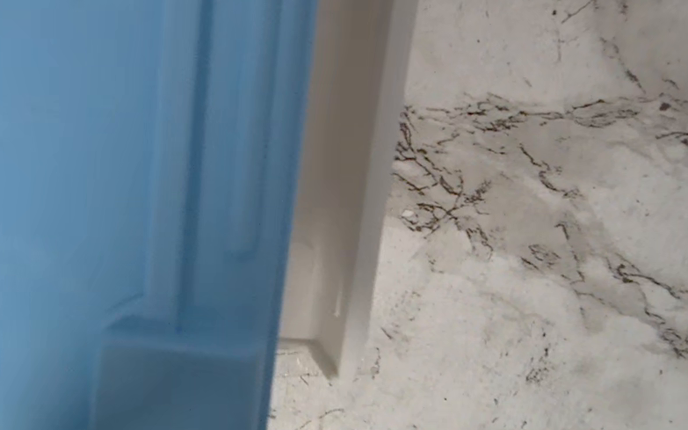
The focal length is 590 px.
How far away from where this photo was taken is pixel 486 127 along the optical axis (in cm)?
27.7

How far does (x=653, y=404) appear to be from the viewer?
12.28 inches

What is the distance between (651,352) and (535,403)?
0.178 feet

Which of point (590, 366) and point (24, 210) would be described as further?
point (590, 366)

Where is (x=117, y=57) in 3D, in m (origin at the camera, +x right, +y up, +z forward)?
(-0.033, 0.022, 0.082)

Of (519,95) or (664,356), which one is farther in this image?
(664,356)

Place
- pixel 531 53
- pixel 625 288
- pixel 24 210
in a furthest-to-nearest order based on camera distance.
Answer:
1. pixel 625 288
2. pixel 531 53
3. pixel 24 210

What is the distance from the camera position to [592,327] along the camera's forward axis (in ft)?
0.988

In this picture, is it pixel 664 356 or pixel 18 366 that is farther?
pixel 664 356

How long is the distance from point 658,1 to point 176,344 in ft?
0.869

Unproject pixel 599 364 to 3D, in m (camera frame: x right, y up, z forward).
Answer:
(0.112, -0.065, 0.305)

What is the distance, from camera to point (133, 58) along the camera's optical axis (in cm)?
8.2

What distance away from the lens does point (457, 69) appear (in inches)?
10.69

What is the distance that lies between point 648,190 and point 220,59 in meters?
0.258

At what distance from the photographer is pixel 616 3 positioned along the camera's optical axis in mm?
278

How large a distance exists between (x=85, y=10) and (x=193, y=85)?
0.068 ft

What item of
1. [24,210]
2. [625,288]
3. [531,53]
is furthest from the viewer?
[625,288]

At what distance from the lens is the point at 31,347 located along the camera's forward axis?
0.085 metres

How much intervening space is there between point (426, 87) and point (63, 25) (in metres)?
0.205

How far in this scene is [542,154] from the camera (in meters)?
0.284

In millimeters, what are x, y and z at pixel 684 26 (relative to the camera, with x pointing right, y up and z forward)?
(133, 71, 284)

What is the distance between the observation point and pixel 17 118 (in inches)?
3.18

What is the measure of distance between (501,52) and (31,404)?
0.778 feet
